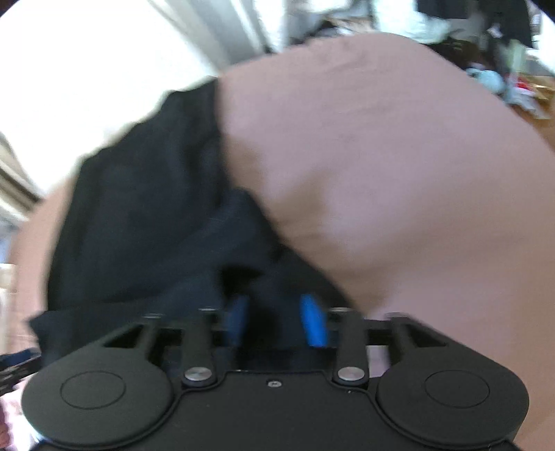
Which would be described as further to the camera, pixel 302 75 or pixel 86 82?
pixel 86 82

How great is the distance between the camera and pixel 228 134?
0.348 meters

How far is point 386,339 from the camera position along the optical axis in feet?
0.272

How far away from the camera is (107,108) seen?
60.3cm

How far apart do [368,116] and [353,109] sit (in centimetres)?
2.5

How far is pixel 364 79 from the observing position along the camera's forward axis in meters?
0.320

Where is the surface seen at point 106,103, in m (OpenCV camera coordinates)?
(-0.504, -0.420, 0.588)

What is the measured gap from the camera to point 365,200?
232mm

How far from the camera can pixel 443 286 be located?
0.574 feet

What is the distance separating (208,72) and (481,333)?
0.820m

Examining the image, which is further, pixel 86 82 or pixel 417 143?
pixel 86 82

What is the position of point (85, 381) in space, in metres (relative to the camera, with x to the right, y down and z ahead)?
(-0.047, 0.035, 0.045)

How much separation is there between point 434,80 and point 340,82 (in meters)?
0.152

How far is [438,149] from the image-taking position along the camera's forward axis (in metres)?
0.230

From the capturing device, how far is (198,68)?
0.606 meters

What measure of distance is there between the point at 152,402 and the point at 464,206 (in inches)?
10.51

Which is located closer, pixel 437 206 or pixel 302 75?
pixel 437 206
